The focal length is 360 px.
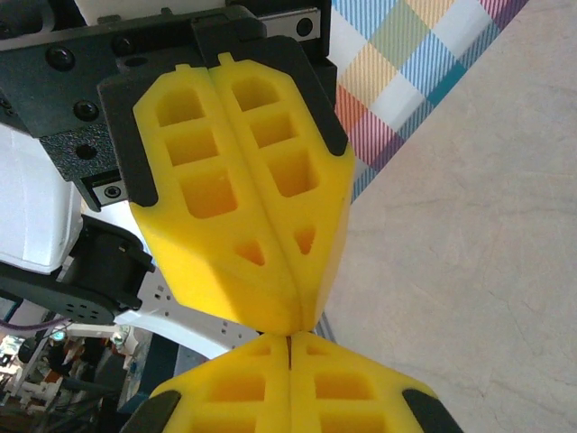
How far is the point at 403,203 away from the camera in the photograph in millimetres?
600

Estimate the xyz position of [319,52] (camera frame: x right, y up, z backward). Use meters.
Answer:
(0.013, 0.061, -0.131)

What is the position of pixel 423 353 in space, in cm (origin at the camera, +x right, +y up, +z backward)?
(17.5, -17.0, -44.3)

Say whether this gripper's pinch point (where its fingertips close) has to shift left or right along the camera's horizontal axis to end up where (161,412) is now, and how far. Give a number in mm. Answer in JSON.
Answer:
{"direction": "left", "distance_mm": 22}

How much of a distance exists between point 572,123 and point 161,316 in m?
0.539

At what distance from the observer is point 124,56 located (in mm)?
97

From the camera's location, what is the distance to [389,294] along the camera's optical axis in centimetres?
53.3

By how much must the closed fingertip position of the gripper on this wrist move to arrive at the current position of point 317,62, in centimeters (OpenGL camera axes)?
(1.1, 9.4, -4.1)

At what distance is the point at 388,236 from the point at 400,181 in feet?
0.362

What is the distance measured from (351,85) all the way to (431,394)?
680mm

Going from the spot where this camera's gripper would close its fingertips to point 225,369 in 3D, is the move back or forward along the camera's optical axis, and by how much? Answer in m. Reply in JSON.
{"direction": "back", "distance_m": 0.021}

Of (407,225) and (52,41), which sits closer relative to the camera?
(52,41)

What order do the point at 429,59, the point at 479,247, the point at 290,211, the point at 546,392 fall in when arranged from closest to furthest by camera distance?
the point at 290,211
the point at 546,392
the point at 479,247
the point at 429,59

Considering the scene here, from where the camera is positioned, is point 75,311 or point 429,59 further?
point 429,59

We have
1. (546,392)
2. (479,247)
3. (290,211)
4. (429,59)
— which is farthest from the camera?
(429,59)

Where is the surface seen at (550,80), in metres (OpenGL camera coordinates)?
(0.364, 0.187, -0.480)

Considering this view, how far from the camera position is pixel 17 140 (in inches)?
8.44

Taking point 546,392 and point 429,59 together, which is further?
point 429,59

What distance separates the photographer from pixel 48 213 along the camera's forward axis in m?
0.270

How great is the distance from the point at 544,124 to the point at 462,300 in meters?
0.254

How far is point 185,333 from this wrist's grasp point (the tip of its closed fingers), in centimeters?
36.7

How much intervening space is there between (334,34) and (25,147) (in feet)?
1.815

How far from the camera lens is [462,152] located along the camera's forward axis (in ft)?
1.792

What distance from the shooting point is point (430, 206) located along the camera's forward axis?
548 millimetres

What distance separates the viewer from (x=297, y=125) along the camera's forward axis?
0.083 m

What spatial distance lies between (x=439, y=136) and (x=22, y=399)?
3.520m

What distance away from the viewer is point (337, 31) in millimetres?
621
